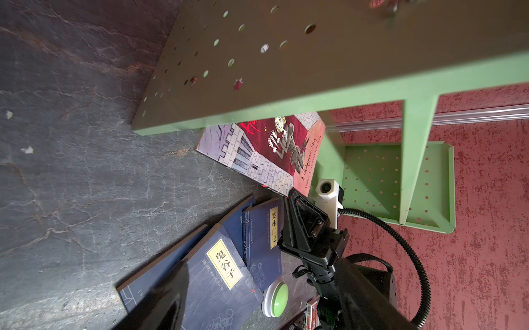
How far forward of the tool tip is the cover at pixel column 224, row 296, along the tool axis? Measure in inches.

4.9 inches.

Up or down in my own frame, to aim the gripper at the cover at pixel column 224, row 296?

Down.

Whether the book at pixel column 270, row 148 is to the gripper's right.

Yep.

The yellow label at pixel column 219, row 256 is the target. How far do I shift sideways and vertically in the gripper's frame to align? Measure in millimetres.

71 millimetres left, 177 millimetres down.

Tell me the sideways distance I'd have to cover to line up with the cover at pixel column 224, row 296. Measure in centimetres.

6.4 centimetres left.

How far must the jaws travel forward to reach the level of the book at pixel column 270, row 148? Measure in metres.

0.154 metres.

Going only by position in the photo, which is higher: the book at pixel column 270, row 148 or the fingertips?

The book at pixel column 270, row 148.

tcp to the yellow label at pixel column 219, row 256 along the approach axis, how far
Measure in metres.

0.146 metres.

